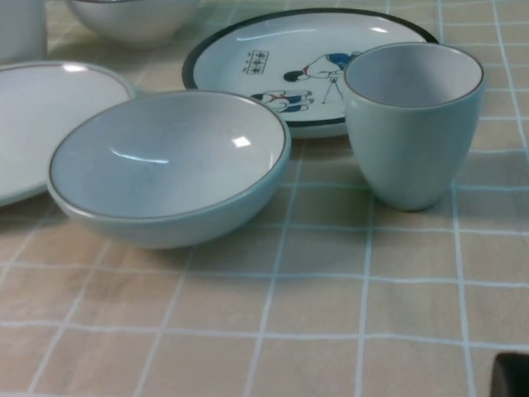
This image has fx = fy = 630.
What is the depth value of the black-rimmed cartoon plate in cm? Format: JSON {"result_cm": 50.6}
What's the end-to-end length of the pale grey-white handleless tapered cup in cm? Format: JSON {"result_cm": 9.5}
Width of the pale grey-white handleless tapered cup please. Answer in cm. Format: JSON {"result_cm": 6.8}
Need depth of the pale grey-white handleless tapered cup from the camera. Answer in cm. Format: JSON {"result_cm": 36.4}
